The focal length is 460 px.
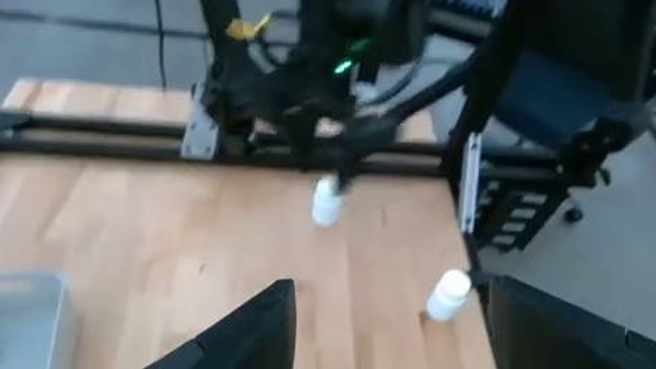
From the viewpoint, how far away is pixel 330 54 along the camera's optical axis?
423 mm

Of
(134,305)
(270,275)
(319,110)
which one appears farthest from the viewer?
(270,275)

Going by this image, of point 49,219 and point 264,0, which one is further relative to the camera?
point 264,0

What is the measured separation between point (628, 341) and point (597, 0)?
1.80 metres

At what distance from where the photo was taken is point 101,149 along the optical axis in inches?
28.44

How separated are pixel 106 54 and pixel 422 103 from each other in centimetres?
215.1

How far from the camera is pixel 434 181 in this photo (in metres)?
0.79

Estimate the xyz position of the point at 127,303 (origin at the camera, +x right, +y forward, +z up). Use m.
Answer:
(-0.250, 0.569, -0.149)

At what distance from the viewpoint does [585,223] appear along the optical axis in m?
2.04

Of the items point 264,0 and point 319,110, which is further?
point 264,0

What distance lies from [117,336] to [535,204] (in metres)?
0.72

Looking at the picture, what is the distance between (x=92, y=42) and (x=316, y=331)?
2348 millimetres

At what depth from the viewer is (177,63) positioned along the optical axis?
7.766ft

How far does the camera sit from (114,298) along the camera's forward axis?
22.55 inches

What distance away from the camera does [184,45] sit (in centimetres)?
247.8

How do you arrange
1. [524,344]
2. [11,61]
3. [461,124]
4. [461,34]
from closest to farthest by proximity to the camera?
1. [524,344]
2. [461,124]
3. [461,34]
4. [11,61]

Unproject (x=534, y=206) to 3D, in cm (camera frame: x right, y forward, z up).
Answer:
(39.2, 84.3, -4.3)

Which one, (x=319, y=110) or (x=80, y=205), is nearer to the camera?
(x=319, y=110)

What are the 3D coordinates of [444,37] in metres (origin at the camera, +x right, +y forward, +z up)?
(0.275, 1.079, 0.346)

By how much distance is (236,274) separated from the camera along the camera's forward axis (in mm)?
616

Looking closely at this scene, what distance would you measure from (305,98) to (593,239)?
6.555 ft

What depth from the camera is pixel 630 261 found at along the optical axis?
1.92 m

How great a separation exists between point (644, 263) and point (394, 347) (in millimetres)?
1890
